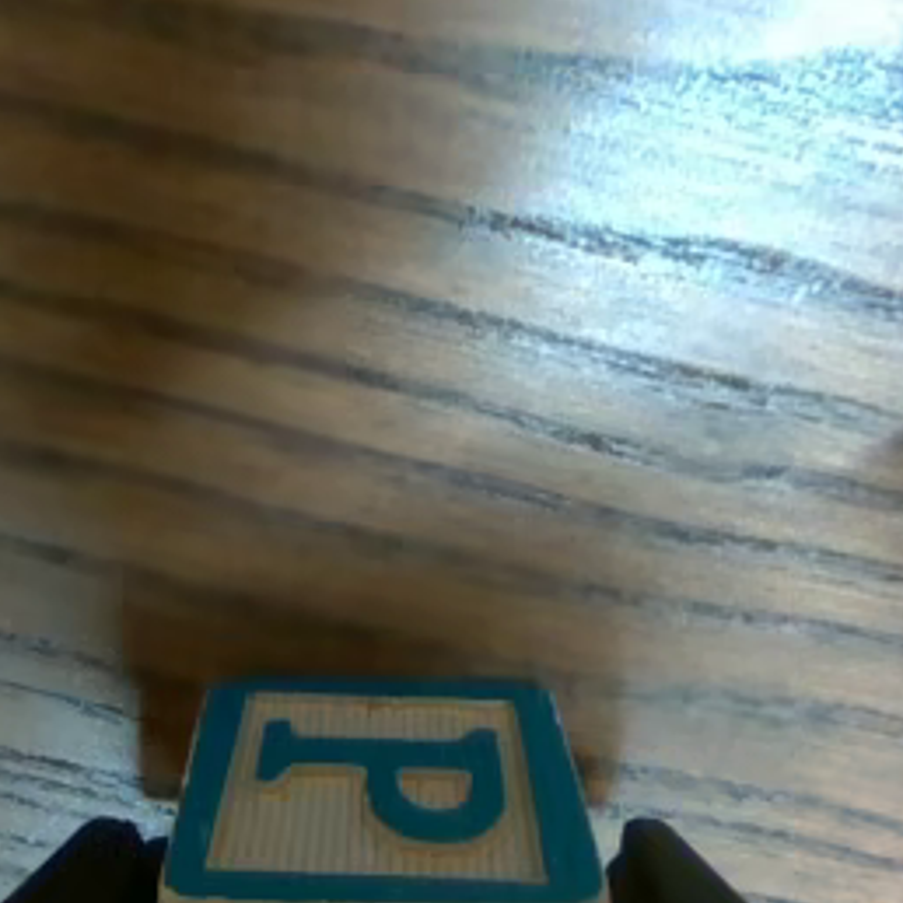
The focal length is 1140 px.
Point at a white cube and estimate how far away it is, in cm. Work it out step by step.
Pixel: (383, 887)
Edge pixels: (162, 894), (603, 894)
Apparent span = 603 − 162 = 441 px
True span ≈ 3.0 cm
Depth = focal length × true span / apparent span = 1140 × 3.0 / 441 = 7.8 cm
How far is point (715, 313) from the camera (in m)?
0.09
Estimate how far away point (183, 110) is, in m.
0.08
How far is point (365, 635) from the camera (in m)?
0.10
